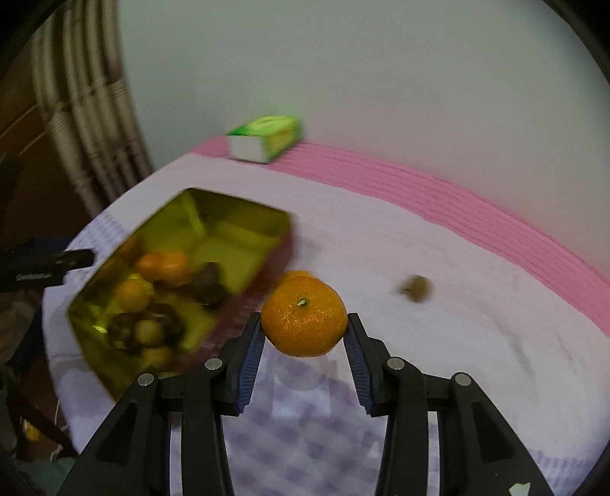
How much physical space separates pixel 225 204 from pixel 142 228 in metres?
0.113

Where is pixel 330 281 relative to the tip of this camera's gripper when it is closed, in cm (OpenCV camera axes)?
(2.7, -1.3, 11.0)

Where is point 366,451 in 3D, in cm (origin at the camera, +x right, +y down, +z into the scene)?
(4.9, 15.0, 13.0)

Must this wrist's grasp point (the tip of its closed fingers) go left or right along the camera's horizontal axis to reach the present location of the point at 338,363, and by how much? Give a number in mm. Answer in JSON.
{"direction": "right", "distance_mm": 29}

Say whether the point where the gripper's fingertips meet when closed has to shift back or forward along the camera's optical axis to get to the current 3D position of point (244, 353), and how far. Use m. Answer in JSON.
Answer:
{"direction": "back", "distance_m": 0.046}

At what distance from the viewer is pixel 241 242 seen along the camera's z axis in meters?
0.279

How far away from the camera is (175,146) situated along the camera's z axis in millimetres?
760

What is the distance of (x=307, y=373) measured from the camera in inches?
7.02

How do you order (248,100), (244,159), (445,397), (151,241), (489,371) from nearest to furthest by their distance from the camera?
(445,397)
(489,371)
(151,241)
(244,159)
(248,100)

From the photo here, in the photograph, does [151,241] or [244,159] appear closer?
[151,241]

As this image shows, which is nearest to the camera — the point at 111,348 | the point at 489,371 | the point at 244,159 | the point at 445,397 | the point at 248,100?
the point at 445,397

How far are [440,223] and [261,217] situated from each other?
248 mm

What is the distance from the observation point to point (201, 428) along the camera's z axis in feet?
0.155

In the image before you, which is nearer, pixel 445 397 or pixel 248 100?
pixel 445 397

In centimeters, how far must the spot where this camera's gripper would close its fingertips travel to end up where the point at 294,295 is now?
2.9

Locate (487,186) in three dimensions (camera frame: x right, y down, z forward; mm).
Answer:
(343, -133, 323)

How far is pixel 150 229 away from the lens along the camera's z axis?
25.5 centimetres

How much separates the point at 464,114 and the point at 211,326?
46.2cm

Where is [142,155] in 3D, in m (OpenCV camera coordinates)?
(-0.807, -0.515, 0.892)

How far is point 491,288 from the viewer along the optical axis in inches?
8.57

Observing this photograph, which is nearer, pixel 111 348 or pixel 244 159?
pixel 111 348

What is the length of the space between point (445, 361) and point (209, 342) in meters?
0.205

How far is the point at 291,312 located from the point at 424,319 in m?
0.166

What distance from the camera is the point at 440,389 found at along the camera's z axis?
0.064 meters

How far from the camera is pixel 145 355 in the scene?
0.582 feet

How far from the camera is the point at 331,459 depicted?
12.9 cm
